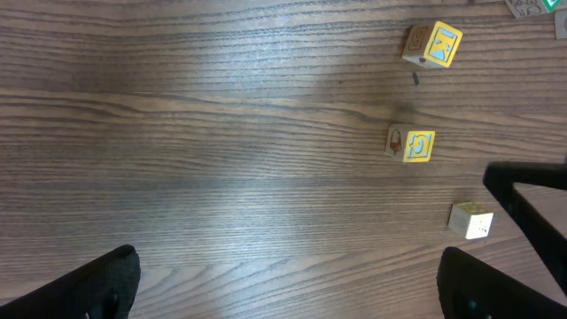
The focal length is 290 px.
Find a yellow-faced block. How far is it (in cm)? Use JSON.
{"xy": [410, 141], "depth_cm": 26.1}
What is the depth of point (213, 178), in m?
0.256
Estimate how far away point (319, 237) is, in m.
0.305
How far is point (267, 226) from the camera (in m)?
0.285
